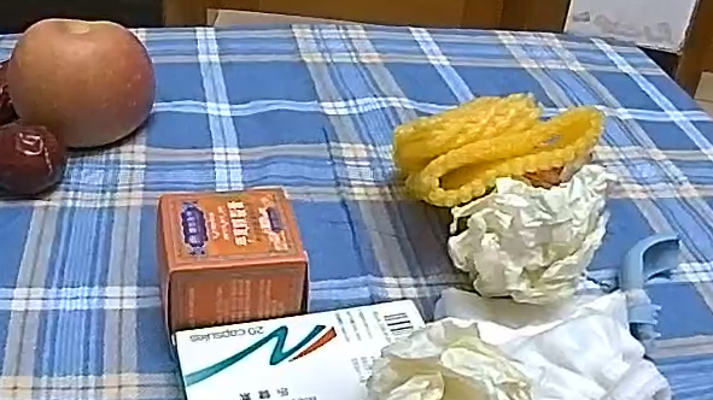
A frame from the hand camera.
Suppose a sheet of paper hides the photo's right half. Would most of the apple be hidden? -> no
Suppose the image is cut in two down the middle and only the right piece is saved. Is the apple in the saved piece? -> no
Within the frame, could more equal-width items be lined up side by side to the left of the orange carton located at (232, 251) than to its right? -> no
To drag the orange carton located at (232, 251) away from the centre of the photo, which way should it be pulled, right or left? -> left
